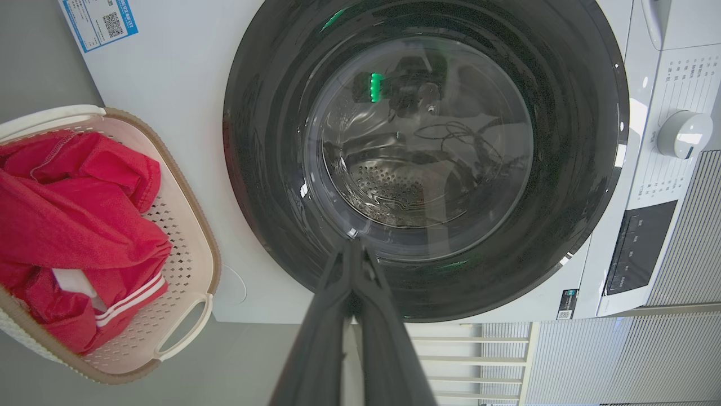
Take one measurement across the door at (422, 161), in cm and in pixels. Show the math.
True size: about 44.2 cm
Endpoints: (226, 161), (623, 161)
Apparent size = 623 - 226 = 397 px
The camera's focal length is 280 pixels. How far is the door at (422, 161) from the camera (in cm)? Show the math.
Depth = focal length * true size / apparent size = 280 * 44.2 / 397 = 31.2 cm
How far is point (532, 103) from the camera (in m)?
0.286
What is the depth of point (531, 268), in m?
0.338
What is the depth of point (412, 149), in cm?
36.1
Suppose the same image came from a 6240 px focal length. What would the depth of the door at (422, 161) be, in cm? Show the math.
Depth = focal length * true size / apparent size = 6240 * 44.2 / 397 = 694.7 cm
